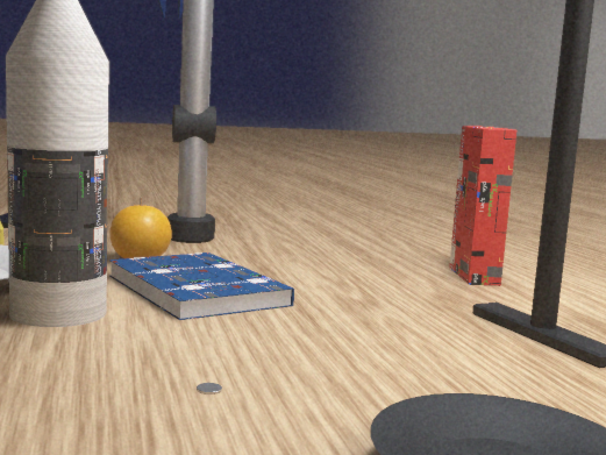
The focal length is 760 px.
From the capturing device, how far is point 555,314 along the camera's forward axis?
699 mm

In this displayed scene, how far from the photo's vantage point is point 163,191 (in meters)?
1.61

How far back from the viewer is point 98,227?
26.21 inches

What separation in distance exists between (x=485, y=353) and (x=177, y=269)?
1.108ft

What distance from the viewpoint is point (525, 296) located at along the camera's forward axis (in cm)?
86.7

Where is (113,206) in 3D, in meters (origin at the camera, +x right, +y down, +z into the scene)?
(-0.345, -0.038, 1.359)

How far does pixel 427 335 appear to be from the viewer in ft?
2.29

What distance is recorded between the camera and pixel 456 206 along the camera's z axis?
3.181ft

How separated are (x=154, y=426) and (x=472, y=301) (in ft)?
1.49

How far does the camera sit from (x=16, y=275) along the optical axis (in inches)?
25.68

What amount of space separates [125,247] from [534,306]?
0.47 m

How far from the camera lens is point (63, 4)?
0.63 metres

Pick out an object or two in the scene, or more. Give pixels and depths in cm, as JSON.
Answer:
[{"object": "book", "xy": [200, 285], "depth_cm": 75.2}]

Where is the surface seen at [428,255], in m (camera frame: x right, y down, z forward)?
(0.174, 0.039, 1.069)
